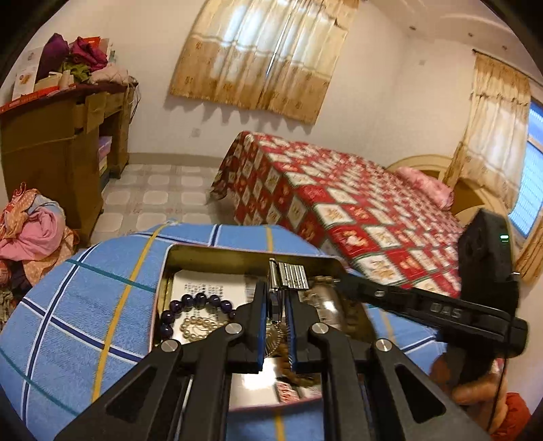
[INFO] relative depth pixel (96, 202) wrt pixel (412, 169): -28.4 in
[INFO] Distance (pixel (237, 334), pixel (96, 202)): 51.1 in
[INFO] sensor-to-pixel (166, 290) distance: 7.3 in
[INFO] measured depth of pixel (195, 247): 7.8 in
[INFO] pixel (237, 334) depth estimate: 2.9 in
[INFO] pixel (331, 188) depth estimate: 25.1 in
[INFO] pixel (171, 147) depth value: 67.1 in
